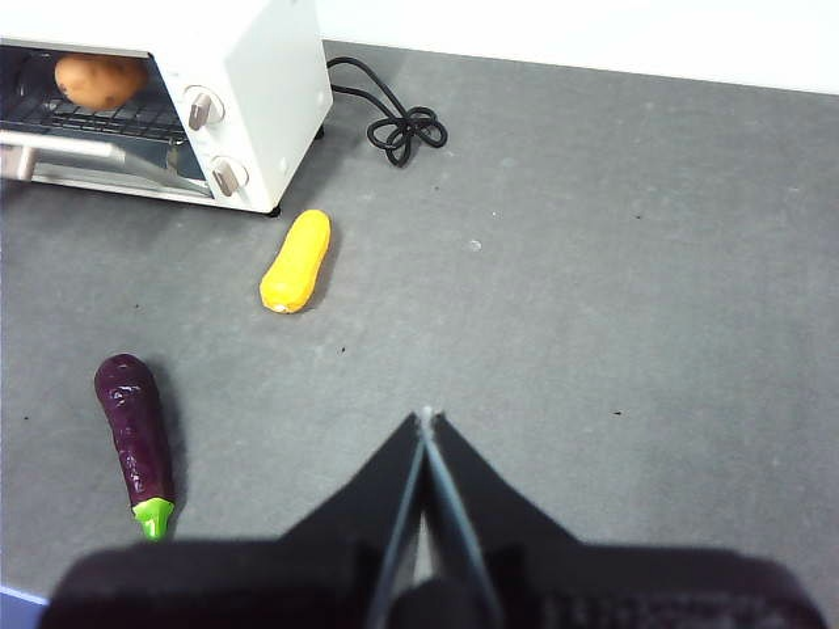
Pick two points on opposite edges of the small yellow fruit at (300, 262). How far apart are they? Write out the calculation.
Real span ~ 4.0 cm
Edges: (280, 252), (317, 271)
Span in the image = sqrt((317 - 280)**2 + (271 - 252)**2) = 42 px
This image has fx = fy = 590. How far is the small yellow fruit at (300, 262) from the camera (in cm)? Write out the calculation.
Distance = focal length * real span / span in the image = 590 * 4.0 / 42 = 56.2 cm
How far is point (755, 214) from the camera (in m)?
0.629
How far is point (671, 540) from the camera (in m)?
0.434
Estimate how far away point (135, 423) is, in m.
0.467
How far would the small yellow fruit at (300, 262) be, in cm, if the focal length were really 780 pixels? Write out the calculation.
Distance = focal length * real span / span in the image = 780 * 4.0 / 42 = 74.3 cm
